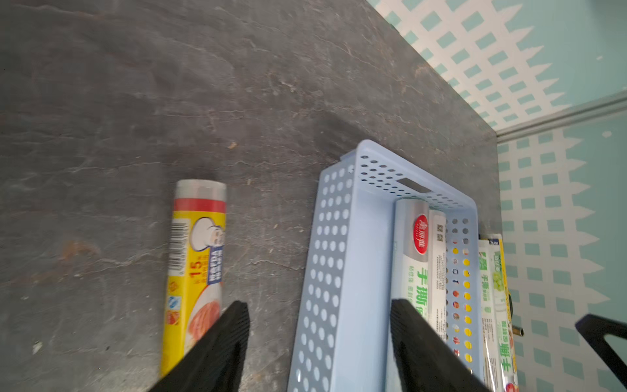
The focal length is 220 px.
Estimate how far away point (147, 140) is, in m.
0.193
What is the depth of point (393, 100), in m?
0.401
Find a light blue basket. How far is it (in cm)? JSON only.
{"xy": [347, 362], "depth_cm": 27.0}
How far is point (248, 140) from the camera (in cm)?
24.3
